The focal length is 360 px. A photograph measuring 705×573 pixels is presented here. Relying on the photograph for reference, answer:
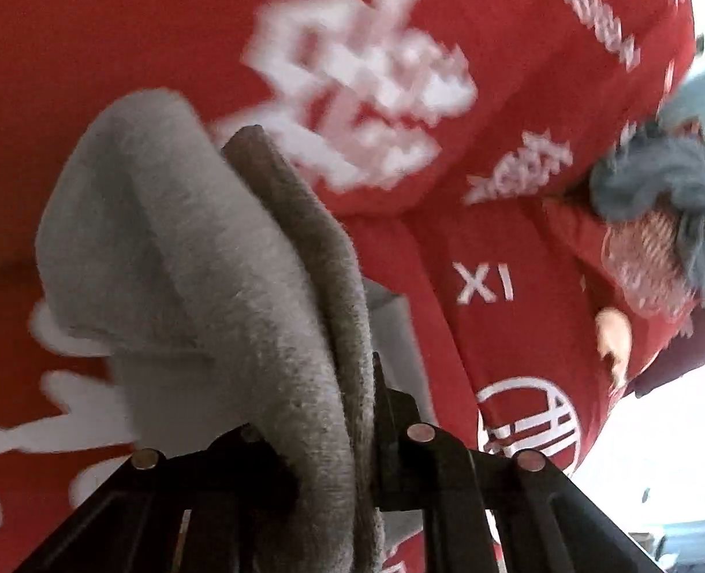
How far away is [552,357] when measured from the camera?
0.46m

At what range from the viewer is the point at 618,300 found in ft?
1.69

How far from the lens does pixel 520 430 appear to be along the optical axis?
1.317ft

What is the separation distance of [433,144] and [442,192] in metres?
0.14

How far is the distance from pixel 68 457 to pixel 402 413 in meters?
0.24

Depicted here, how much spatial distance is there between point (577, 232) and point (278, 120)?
614 mm

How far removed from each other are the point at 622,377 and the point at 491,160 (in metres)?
0.50

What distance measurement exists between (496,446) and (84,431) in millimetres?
429

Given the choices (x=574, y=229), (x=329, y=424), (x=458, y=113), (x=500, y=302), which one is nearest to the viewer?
(x=329, y=424)

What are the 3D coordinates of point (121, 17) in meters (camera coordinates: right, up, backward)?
(-0.084, 0.098, -0.081)

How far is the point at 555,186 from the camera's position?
54.4 centimetres

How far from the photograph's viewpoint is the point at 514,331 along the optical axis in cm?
44.6

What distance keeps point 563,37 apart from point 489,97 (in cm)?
9.2

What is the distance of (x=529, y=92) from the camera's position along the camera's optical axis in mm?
265

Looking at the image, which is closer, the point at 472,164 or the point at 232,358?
the point at 232,358

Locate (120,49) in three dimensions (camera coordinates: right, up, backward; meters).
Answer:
(-0.090, 0.091, -0.094)

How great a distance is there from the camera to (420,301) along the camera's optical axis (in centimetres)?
39.3

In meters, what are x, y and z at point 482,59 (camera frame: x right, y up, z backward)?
(0.093, 0.157, -0.200)

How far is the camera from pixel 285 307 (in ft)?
0.28

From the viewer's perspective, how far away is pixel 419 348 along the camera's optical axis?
0.37 meters

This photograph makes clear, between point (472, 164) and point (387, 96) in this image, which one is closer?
point (387, 96)

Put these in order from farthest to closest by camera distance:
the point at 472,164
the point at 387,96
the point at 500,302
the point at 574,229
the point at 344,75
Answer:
1. the point at 574,229
2. the point at 500,302
3. the point at 472,164
4. the point at 387,96
5. the point at 344,75

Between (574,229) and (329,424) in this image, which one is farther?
(574,229)
